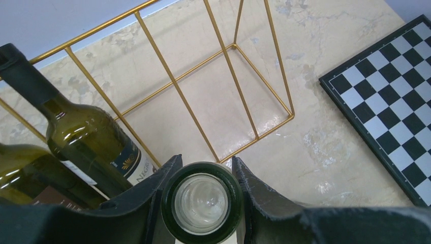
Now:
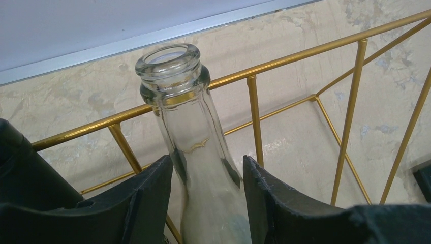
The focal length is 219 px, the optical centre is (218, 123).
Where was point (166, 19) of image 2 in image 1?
[114, 15]
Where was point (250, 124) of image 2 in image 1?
[189, 72]
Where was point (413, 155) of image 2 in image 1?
[318, 71]
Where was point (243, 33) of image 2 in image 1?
[173, 12]
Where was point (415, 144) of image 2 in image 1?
[319, 63]
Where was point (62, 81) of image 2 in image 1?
[46, 74]
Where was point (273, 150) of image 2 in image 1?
[210, 89]
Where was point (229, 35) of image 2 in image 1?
[163, 16]
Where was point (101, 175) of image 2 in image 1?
hidden
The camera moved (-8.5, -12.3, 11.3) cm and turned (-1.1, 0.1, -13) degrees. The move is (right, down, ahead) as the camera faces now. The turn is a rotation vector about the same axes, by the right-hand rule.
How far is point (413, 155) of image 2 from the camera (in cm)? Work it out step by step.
Same point in image 1: (318, 71)
Lens distortion: small
Corrected for the turn = (318, 71) rotated by (1.1, -0.1, 13) degrees = (328, 91)
Disparity in x = 328 - 413 = -85 px
Pixels from centre = 328 - 218 = 110 px
Depth = (focal length × move right - pixels from centre × move ahead) / disparity = (219 × (-8.5) - 110 × 11.3) / (-85) = (-1861.5 - 1243) / (-85) = -3104.5 / (-85) = 36.5 cm
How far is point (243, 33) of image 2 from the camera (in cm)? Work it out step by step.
Same point in image 1: (173, 12)
Lens distortion: small
Corrected for the turn = (173, 12) rotated by (1.1, -0.1, 13) degrees = (199, -1)
Disparity in x = 199 - 243 = -44 px
Pixels from centre = 199 - 218 = -19 px
Depth = (focal length × move right - pixels from centre × move ahead) / disparity = (219 × (-8.5) - (-19) × 11.3) / (-44) = (-1861.5 - (-214.7)) / (-44) = -1646.8 / (-44) = 37.4 cm
